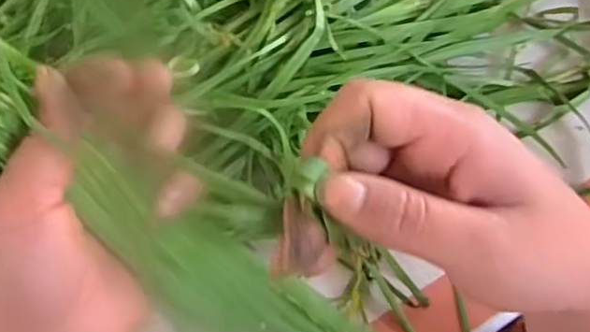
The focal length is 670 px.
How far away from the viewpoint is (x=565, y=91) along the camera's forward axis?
16.85 inches

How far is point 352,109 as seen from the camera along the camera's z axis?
225 mm

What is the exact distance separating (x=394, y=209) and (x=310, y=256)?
0.037 meters

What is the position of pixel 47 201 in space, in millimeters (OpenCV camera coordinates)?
(-91, 13, 245)

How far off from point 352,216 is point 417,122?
3.8 centimetres

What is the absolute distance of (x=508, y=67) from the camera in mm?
446

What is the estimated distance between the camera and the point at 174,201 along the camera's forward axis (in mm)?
270

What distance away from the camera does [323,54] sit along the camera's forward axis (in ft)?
1.321

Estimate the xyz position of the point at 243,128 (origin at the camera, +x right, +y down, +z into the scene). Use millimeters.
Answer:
(-29, -21, 383)

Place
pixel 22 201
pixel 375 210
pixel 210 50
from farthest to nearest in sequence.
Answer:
pixel 210 50
pixel 22 201
pixel 375 210

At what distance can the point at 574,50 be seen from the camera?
45.0cm

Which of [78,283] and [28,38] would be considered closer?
[78,283]

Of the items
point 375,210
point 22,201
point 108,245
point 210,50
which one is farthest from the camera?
point 210,50

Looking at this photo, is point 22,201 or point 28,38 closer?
point 22,201

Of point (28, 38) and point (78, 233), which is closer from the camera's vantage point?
point (78, 233)

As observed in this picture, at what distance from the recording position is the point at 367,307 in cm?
37.2

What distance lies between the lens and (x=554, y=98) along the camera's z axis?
430mm

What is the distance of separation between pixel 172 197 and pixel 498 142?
127 millimetres

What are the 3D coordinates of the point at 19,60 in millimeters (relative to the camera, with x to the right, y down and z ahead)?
(-107, -41, 261)

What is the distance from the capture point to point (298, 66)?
391mm

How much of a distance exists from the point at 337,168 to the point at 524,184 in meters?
0.061

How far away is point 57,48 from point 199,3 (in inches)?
4.08
